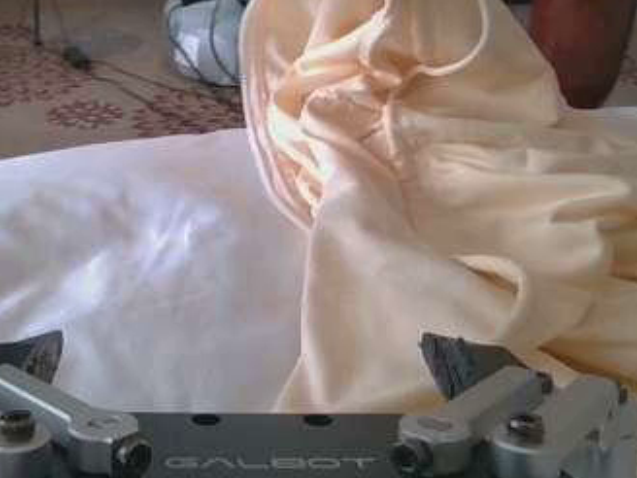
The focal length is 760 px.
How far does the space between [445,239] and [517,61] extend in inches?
5.70

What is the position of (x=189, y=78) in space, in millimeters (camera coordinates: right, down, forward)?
(-406, -504, 2335)

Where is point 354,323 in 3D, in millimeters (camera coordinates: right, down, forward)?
(16, 40, 380)

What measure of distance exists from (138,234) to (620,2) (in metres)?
0.56

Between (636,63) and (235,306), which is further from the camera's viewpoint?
(636,63)

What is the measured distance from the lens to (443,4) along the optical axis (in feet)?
1.59

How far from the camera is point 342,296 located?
1.282 feet

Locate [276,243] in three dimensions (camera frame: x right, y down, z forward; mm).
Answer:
(-25, 2, 441)

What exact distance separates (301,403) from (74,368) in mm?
108

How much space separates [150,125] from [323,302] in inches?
67.09

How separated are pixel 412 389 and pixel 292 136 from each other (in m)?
0.23

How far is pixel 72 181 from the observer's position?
1.538 feet

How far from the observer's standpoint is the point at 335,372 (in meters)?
0.36

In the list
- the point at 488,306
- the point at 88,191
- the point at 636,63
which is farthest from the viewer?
the point at 636,63

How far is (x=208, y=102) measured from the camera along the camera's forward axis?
219.0 centimetres

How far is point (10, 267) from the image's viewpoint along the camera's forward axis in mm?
400

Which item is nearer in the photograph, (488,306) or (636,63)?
(488,306)

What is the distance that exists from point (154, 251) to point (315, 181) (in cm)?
11.5

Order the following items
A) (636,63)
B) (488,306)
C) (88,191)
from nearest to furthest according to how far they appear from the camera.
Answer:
1. (488,306)
2. (88,191)
3. (636,63)

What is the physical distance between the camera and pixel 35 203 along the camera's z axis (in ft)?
1.46

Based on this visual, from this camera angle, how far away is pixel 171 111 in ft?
6.87

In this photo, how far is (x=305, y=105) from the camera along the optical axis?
529 mm

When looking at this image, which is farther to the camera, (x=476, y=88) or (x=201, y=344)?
(x=476, y=88)
